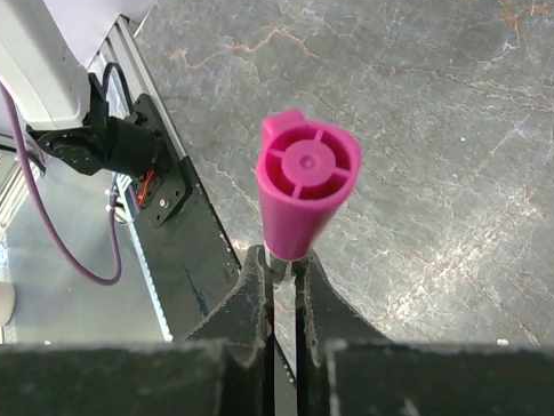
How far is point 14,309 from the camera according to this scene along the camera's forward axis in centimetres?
77.1

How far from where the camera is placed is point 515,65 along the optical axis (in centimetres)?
28.9

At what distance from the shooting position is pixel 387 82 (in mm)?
356

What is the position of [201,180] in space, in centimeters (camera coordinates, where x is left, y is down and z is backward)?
(8.3, -3.1, -49.6)

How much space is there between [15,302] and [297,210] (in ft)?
2.783

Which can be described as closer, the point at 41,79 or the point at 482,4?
the point at 482,4

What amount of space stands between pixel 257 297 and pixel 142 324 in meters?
0.447

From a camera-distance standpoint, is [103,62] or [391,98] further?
[103,62]

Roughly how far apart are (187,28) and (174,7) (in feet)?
0.201

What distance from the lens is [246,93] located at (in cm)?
47.4

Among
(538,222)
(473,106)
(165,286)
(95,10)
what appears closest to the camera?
(538,222)

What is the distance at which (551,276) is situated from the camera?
9.95 inches

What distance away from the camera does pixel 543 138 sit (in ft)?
0.884

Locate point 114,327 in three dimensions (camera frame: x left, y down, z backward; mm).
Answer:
(197, 145, -549)

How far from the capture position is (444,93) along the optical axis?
320 mm

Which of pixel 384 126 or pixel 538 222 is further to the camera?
pixel 384 126

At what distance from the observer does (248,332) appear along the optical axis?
0.086 meters

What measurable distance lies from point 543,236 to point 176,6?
550 mm

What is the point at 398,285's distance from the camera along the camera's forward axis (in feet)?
1.036

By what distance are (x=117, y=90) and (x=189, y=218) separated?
290mm

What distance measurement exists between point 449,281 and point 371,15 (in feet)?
0.771

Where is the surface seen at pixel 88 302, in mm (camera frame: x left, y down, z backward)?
(252, 126, -605)

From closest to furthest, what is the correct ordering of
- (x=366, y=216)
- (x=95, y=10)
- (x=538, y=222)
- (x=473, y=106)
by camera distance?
(x=538, y=222) < (x=473, y=106) < (x=366, y=216) < (x=95, y=10)
